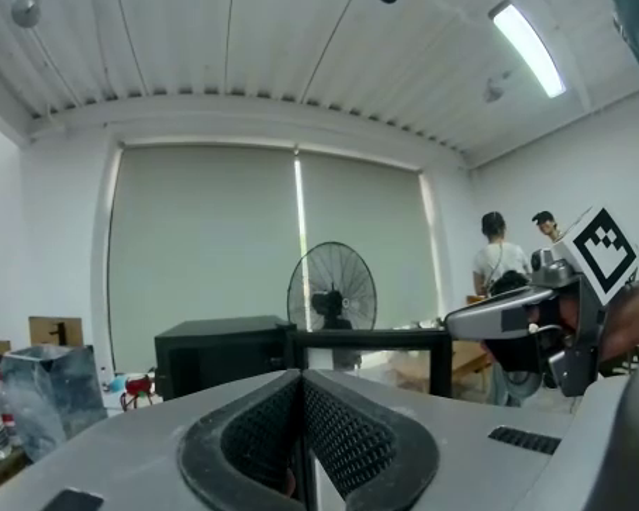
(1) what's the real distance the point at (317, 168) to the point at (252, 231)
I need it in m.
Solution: 0.954 m
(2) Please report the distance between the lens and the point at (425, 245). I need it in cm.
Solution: 251.5 cm
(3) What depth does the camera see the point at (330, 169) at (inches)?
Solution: 85.9 in
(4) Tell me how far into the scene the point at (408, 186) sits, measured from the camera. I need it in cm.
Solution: 256.9 cm
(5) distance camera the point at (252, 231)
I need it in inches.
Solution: 71.0 in
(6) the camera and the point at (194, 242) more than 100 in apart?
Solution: No
